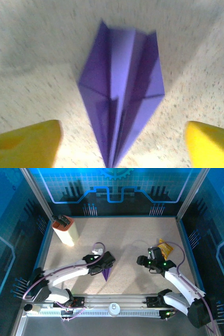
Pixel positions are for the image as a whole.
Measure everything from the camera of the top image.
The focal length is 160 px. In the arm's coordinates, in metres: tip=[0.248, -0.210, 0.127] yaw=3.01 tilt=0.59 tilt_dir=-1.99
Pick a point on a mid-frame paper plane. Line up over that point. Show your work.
Mid-frame paper plane: at (120, 108)
Where the gripper would land: (107, 106)
Gap right in the image ~ 0.014 m
Gap up in the image ~ 0.000 m
Image right, in the arm's axes = (cos(yaw), sin(yaw)) = (cos(3.01), sin(3.01)) = (-0.991, 0.131)
Image up, in the arm's axes = (-sin(yaw), cos(yaw)) = (-0.131, -0.991)
Move = gap right * image right + gap up * image up = 0.014 * (-0.991, 0.131) + 0.000 * (-0.131, -0.991) = (-0.014, 0.002) m
New position = tip + move = (0.248, -0.210) + (-0.014, 0.002) = (0.234, -0.208) m
Distance to move = sqrt((-0.014)**2 + 0.002**2) = 0.014 m
Lined up to begin with (within 0.02 m)? 0.014 < 0.02, so yes
